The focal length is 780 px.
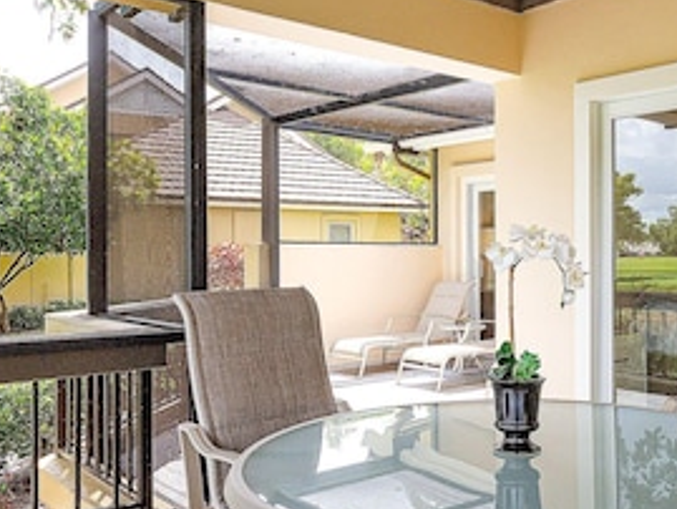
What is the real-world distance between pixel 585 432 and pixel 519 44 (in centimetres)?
323

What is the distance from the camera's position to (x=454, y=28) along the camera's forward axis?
4.46 metres

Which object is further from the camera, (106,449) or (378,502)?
(106,449)

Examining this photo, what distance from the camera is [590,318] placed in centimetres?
437

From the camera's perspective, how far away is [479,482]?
1.72m

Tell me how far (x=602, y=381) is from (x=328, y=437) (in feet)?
8.56

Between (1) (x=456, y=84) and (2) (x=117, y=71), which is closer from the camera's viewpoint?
(2) (x=117, y=71)

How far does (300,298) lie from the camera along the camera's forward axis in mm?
2962

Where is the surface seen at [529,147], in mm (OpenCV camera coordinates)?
(1203, -669, 4729)

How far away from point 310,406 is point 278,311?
1.19 feet

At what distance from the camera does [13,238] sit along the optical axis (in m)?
5.16

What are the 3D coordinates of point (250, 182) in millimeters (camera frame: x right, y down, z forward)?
(-968, -842, 9553)

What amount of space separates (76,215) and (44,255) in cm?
35

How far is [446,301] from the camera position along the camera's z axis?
8.67 metres

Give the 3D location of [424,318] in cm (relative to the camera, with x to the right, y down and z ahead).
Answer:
(100, 73, 876)

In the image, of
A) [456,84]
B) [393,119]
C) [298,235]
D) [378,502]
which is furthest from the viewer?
[298,235]

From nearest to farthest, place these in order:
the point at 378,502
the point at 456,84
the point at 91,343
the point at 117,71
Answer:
the point at 378,502, the point at 91,343, the point at 117,71, the point at 456,84

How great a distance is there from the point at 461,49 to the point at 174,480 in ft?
9.54

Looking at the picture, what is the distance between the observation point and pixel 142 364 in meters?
3.39

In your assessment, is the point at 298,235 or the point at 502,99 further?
the point at 298,235

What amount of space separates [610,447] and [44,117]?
4.49 metres

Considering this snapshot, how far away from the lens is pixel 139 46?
3.85 meters

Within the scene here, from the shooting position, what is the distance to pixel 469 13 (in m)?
4.53
